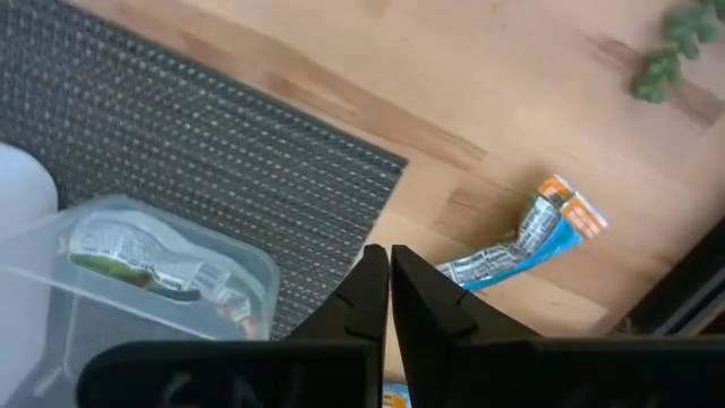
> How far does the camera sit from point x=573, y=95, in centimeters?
It's roughly 18.8 cm from the lens.
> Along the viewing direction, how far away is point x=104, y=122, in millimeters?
Roughly 200 mm.
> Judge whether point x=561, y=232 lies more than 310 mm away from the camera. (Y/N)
N.
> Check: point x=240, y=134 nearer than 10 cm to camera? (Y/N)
N.
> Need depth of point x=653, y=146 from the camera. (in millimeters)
Looks like 198 mm.
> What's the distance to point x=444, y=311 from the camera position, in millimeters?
It's 68 mm away.
